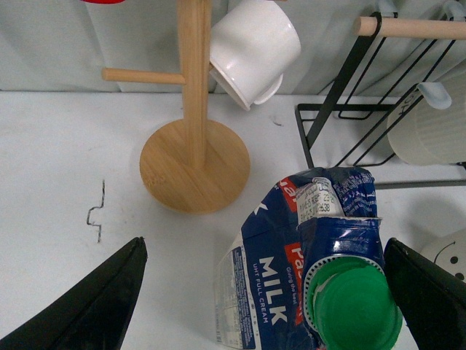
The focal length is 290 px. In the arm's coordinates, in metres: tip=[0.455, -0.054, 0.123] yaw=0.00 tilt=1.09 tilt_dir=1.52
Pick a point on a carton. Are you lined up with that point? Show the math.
Carton: pixel (269, 292)
Going straight down, the gripper lands at: (218, 311)
Error right in the picture: about 0.024 m
Error up in the picture: about 0.000 m
Picture right, in the arm's axes = (cos(yaw), sin(yaw)) = (cos(0.00), sin(0.00)) = (1.000, 0.000)
Picture up, in the arm's axes = (-sin(yaw), cos(yaw)) = (0.000, 1.000)
Move = error right * picture right + error up * picture up = 0.024 * (1.000, 0.000) + 0.000 * (0.000, 1.000) = (0.024, 0.000) m
Goal = tip + move = (0.455, -0.054) + (0.024, 0.000) = (0.479, -0.054) m
Length of the move = sqrt(0.024^2 + 0.000^2) = 0.024 m
Lined up (within 0.02 m)? 0.024 >= 0.02, so no
